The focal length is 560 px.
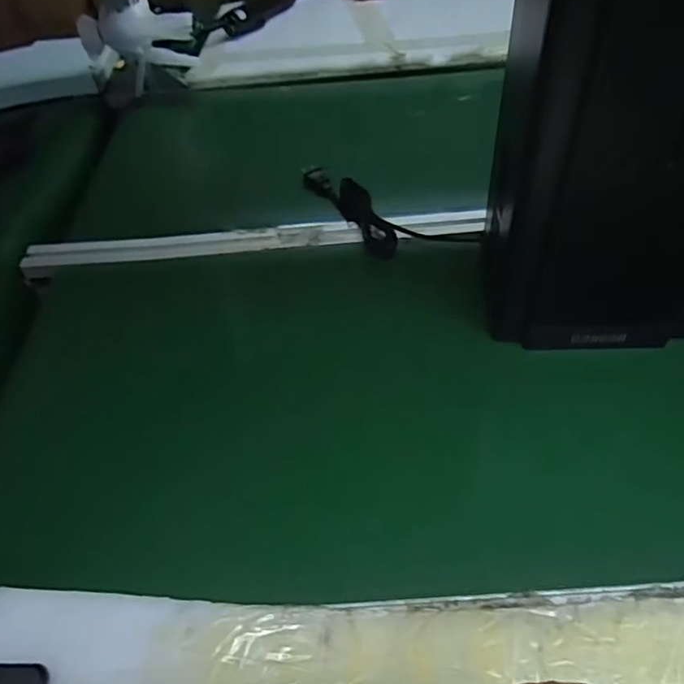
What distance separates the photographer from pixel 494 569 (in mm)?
730

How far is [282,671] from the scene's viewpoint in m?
0.359

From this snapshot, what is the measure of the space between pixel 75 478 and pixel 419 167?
0.622 m

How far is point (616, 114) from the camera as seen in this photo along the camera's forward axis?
1.203ft

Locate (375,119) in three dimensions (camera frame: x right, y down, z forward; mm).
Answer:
(52, -340, 874)

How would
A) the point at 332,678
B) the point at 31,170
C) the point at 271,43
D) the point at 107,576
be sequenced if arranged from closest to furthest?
the point at 332,678 < the point at 107,576 < the point at 31,170 < the point at 271,43

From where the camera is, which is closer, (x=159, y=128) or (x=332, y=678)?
(x=332, y=678)

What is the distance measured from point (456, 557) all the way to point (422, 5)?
3.332ft

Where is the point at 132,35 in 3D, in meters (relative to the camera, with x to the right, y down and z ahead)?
(-0.326, -0.476, 0.904)

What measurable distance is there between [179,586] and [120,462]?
17.3 centimetres

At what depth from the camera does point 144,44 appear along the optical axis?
92.4 cm

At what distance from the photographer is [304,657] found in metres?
0.363

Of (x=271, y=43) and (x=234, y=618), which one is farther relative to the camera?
(x=271, y=43)

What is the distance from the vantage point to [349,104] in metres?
0.891

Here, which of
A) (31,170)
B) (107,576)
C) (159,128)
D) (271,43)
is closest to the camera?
(107,576)

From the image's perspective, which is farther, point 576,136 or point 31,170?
point 31,170

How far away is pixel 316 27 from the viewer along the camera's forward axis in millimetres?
1103

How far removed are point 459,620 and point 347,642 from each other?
0.254 ft

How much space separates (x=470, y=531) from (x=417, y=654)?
0.407 meters

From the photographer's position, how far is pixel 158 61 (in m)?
0.953

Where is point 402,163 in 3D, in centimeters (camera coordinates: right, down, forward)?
(9.2, -26.7, 85.4)

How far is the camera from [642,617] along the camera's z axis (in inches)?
14.18

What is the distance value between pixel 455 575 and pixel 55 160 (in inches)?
32.52
